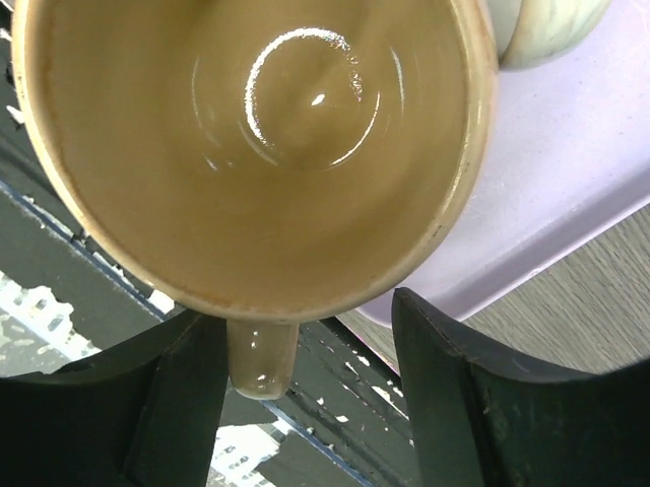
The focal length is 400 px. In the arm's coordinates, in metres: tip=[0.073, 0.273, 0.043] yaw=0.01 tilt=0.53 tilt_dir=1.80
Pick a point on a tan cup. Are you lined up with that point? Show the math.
Tan cup: pixel (269, 161)
Where the gripper would land: (313, 295)
Gap right in the image ≈ -0.019 m
Gap up in the image ≈ 0.047 m
Image right, in the arm's axes = (cos(yaw), sin(yaw)) = (cos(0.01), sin(0.01)) = (1.000, 0.010)
Image up, in the arm's axes = (-sin(yaw), cos(yaw)) = (-0.010, 1.000)
Move = gap right × image right + gap up × image up = -0.019 × (1.000, 0.010) + 0.047 × (-0.010, 1.000) = (-0.019, 0.047) m
Target = tip + move = (0.073, 0.273) + (-0.019, 0.047) = (0.054, 0.320) m
Length of the move = √((-0.019)² + 0.047²) = 0.051 m
Lined up (within 0.02 m)? 0.051 ≥ 0.02, so no
